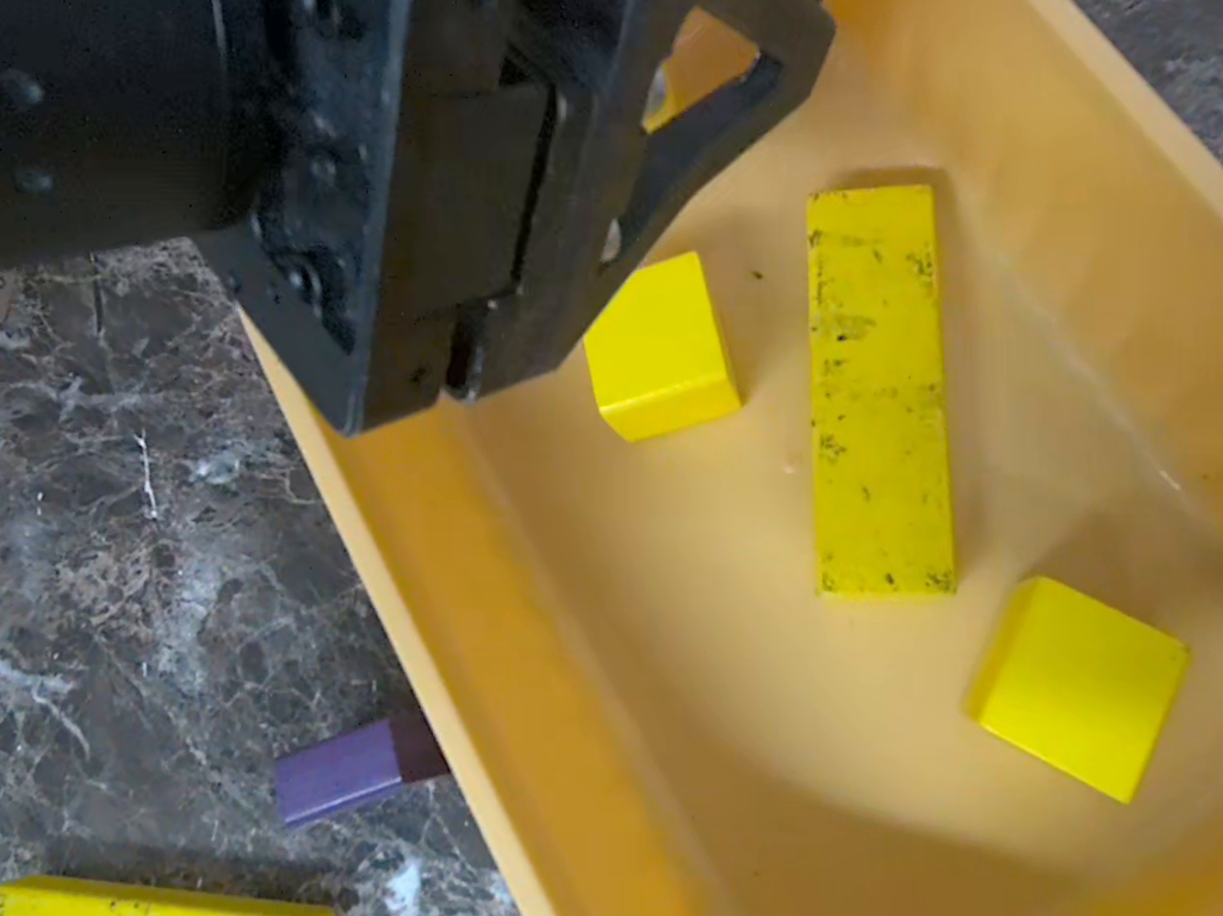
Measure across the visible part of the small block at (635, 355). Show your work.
Real span ≈ 3.0 cm
Edges: (589, 369), (718, 332)
Span in pixels = sqrt((718 - 589)^2 + (369 - 332)^2) = 134 px
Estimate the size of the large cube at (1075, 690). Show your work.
Real span ≈ 3.0 cm
Edges: (1043, 761), (1114, 608)
Span in pixels = sqrt((1114 - 1043)^2 + (761 - 608)^2) = 169 px
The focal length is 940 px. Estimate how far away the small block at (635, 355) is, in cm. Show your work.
Distance = focal length * real span / span in pixels = 940 * 3.0 / 134 = 21.0 cm
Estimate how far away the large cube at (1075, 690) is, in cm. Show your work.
Distance = focal length * real span / span in pixels = 940 * 3.0 / 169 = 16.7 cm
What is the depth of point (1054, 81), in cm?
18.1
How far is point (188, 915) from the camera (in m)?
0.228
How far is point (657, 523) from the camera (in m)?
0.233
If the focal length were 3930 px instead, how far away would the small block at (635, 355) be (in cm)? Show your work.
Distance = focal length * real span / span in pixels = 3930 * 3.0 / 134 = 88.0 cm
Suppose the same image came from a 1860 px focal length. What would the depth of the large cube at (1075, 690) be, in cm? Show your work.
Distance = focal length * real span / span in pixels = 1860 * 3.0 / 169 = 33.0 cm
